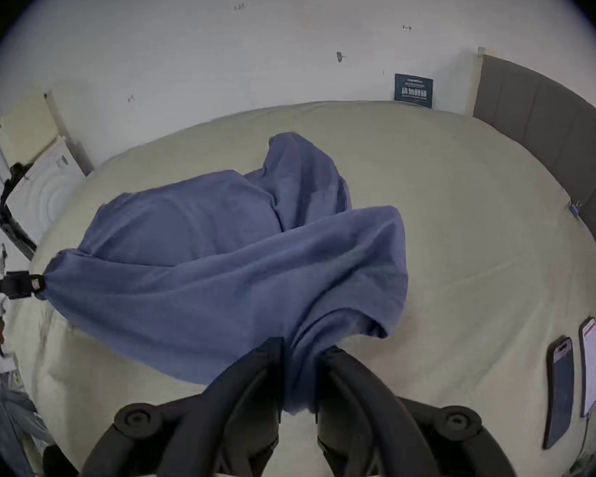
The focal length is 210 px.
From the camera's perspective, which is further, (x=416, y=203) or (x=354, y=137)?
(x=354, y=137)

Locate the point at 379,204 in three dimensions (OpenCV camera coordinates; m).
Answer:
(0.110, -0.047, 0.262)

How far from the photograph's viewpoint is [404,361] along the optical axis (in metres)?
0.141

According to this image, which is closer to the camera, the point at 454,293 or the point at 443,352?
the point at 443,352

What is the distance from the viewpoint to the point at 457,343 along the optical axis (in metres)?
0.138

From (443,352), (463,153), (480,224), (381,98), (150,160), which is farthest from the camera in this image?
(381,98)

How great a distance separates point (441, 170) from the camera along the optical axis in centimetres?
30.2

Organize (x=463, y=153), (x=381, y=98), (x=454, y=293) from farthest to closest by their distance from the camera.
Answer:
(x=381, y=98) > (x=463, y=153) > (x=454, y=293)

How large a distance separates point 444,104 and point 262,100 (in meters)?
0.795

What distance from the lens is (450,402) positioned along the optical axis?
0.106 metres

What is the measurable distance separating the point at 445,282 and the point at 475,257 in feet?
0.215

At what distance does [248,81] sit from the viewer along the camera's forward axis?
2.177 feet

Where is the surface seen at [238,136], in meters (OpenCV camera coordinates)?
(-0.164, -0.281, 0.508)

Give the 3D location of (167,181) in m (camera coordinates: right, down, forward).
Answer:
(-0.296, -0.133, 0.400)

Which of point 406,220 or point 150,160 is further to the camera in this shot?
point 150,160

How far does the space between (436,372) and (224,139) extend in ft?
2.108

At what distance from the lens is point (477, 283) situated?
6.60 inches

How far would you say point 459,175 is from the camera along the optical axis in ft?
0.942

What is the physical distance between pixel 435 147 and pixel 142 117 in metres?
1.218

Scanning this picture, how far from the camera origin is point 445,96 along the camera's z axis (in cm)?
60.4

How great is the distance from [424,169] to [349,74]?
2.003ft

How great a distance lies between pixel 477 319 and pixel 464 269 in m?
0.059

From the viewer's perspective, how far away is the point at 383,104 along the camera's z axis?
61.6 cm
